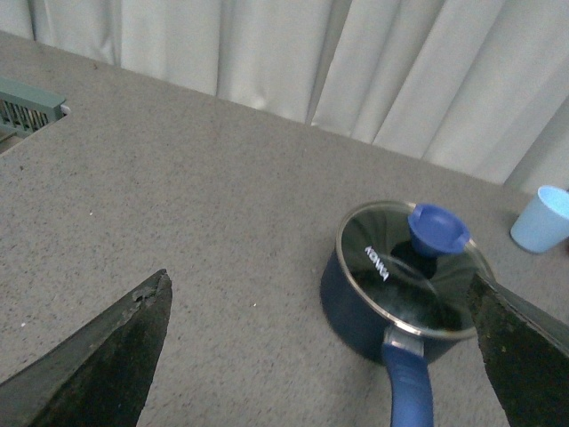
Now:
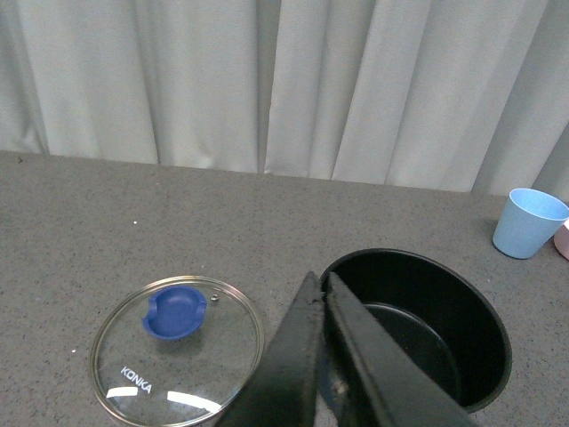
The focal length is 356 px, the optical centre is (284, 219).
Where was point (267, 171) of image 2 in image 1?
[313, 123]
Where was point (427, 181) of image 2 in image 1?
[462, 165]
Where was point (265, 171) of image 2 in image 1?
[312, 123]
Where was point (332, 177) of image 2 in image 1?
[373, 142]
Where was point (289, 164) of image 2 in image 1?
[336, 121]
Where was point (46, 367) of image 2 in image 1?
[106, 237]
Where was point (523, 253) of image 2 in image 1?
[536, 247]
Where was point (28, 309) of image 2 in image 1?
[95, 191]
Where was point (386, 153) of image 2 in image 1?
[430, 129]
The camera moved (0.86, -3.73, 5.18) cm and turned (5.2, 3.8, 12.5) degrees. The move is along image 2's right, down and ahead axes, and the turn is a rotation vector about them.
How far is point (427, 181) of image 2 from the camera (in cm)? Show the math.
Same point in image 1: (462, 165)
Lens distortion: small
Corrected for the turn = (462, 165) rotated by (-5.2, -3.8, -12.5) degrees = (420, 165)
Disparity in y = 165 - 181 = -16 px
Pixels from centre = 165 - 219 = -54 px
Depth = (focal length * move down - pixels from centre * move ahead) / disparity = (356 * (-3.73) - (-54) * 5.18) / (-16) = (-1327.88 - (-279.72)) / (-16) = -1048.16 / (-16) = 65.5 cm
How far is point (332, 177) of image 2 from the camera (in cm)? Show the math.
Same point in image 1: (373, 142)
Lens distortion: small
Corrected for the turn = (373, 142) rotated by (-5.2, -3.8, -12.5) degrees = (332, 161)
Disparity in y = 161 - 177 = -16 px
Pixels from centre = 161 - 219 = -58 px
Depth = (focal length * move down - pixels from centre * move ahead) / disparity = (356 * (-3.73) - (-58) * 5.18) / (-16) = (-1327.88 - (-300.44)) / (-16) = -1027.44 / (-16) = 64.2 cm
